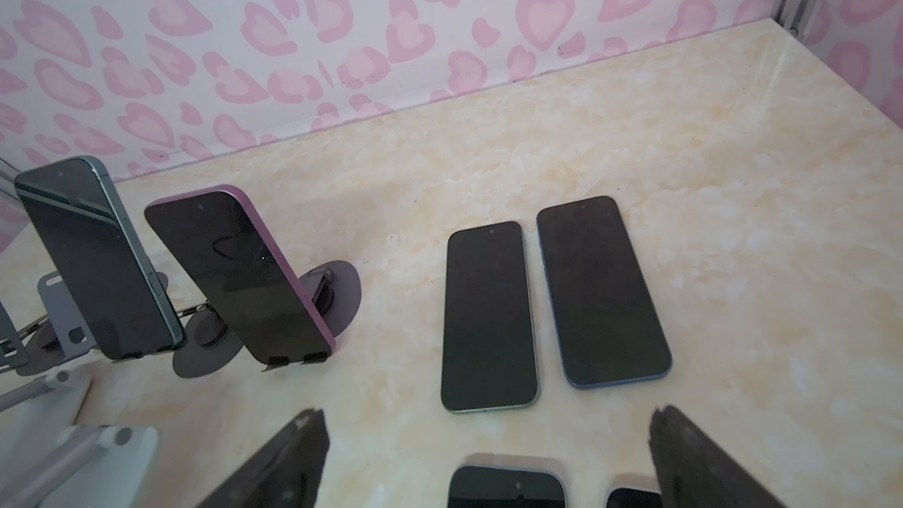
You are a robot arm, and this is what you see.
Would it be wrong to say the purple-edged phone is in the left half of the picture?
no
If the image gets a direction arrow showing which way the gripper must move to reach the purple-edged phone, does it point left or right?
left
